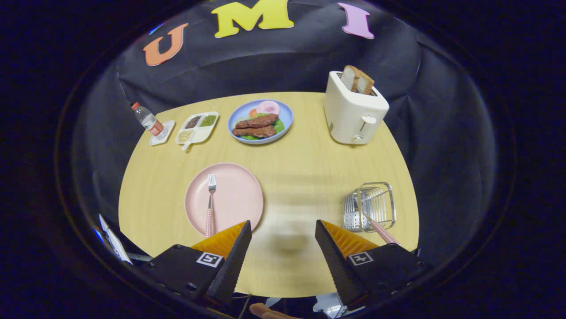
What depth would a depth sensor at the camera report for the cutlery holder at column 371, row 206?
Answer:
27 cm.
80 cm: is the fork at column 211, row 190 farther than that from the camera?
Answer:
No.
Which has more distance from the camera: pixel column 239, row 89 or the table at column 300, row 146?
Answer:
Pixel column 239, row 89.
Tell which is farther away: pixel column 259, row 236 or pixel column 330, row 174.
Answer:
Pixel column 330, row 174.
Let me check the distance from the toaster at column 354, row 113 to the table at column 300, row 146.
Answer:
18 cm.
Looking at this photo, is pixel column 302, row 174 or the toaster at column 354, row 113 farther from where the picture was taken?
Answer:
Pixel column 302, row 174.
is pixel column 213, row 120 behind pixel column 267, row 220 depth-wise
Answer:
Yes.
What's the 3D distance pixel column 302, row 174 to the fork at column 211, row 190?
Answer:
23 cm.
